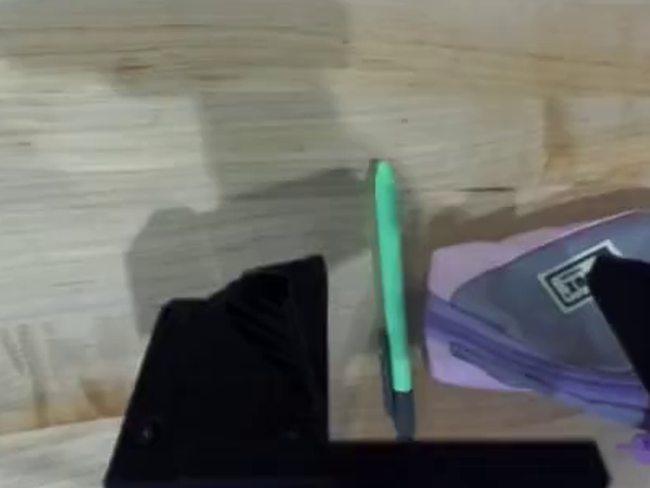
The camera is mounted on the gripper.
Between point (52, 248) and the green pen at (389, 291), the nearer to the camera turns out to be point (52, 248).
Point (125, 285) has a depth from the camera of 9.7 inches.
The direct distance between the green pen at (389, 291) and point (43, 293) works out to 5.9 inches.
